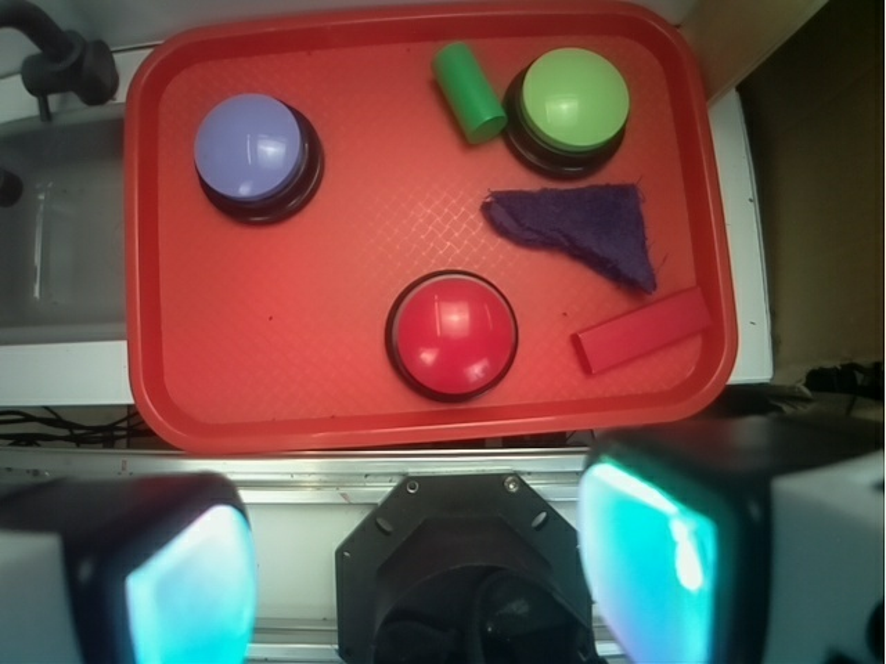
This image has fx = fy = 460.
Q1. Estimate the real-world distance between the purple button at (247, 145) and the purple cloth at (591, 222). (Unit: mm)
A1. approx. 230 millimetres

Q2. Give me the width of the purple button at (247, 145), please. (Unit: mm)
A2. approx. 71 millimetres

